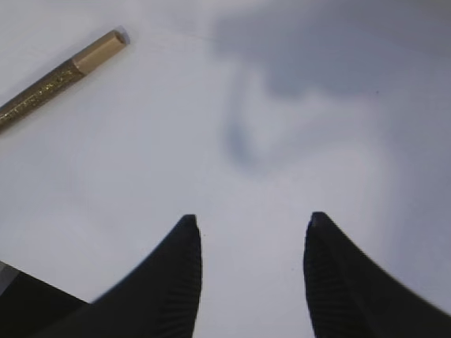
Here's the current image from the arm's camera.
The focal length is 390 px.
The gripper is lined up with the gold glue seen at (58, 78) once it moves twelve centimetres to the left and one centimetre up.
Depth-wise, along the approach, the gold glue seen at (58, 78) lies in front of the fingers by fourteen centimetres.
